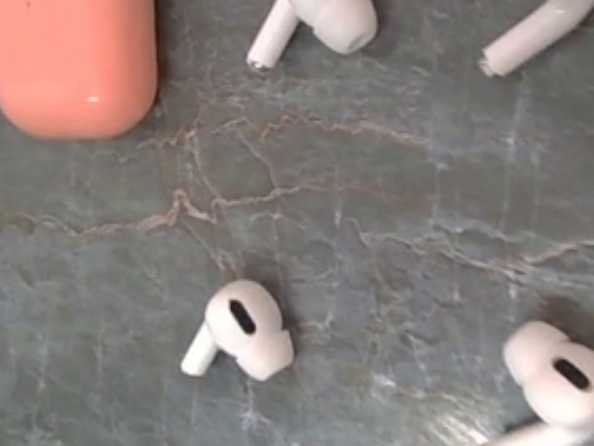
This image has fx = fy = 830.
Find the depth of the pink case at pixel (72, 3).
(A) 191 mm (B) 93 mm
(A) 191 mm
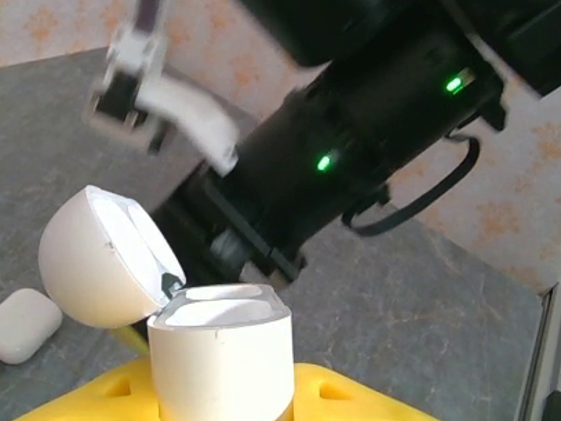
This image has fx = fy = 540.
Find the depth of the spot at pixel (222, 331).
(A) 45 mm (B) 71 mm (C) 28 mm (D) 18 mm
(B) 71 mm
